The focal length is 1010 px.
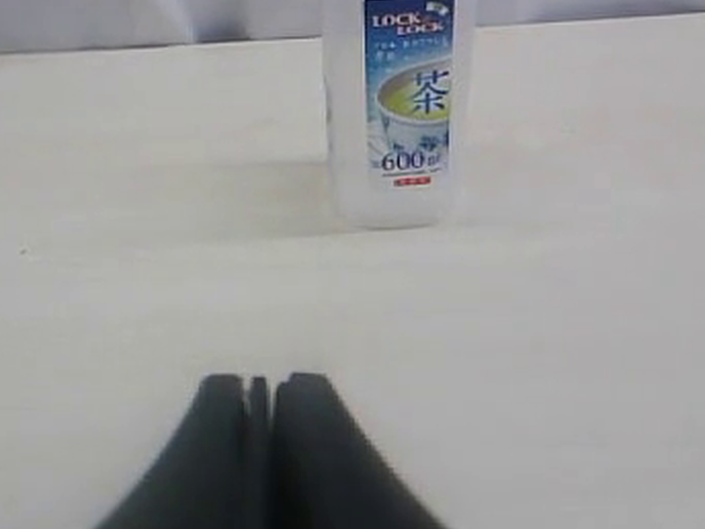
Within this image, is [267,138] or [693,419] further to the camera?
[267,138]

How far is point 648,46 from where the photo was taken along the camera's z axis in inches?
25.63

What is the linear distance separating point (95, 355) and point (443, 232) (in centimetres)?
17.4

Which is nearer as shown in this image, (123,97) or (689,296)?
(689,296)

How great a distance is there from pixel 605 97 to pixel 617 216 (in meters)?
0.13

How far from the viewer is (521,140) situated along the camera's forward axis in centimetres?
55.7

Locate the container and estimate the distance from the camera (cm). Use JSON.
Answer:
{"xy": [404, 25], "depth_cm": 42.2}

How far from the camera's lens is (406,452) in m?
0.37

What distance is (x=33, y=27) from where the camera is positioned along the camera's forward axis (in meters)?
0.65

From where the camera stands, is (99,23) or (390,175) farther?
(99,23)

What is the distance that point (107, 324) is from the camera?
43.0cm

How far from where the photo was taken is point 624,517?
1.142 feet

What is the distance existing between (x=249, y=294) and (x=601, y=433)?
0.16m

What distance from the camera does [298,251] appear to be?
473 millimetres

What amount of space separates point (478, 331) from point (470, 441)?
0.209 feet

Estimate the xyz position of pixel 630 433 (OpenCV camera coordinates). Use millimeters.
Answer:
(100, 61, 379)

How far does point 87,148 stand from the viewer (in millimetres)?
554

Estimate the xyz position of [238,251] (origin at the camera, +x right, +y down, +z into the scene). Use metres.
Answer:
(-0.054, -0.006, 0.474)
